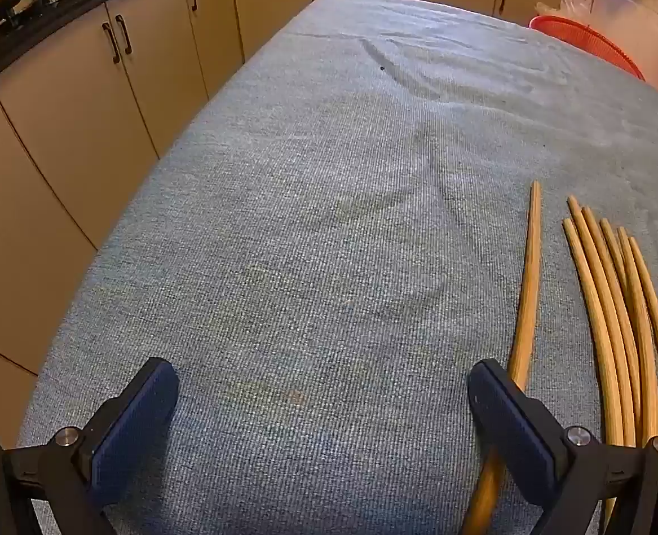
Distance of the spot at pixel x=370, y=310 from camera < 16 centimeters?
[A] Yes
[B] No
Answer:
A
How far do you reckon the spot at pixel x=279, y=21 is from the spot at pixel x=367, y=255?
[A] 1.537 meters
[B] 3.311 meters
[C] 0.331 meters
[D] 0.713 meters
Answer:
A
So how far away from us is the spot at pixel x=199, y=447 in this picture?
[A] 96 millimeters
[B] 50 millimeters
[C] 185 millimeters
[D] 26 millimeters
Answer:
A
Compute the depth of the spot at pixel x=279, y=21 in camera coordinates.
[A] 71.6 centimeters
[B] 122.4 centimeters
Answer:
B
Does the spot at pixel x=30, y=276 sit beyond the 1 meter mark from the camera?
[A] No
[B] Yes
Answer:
A
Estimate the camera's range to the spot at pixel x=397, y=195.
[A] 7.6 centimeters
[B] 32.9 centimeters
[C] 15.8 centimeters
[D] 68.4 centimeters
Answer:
C
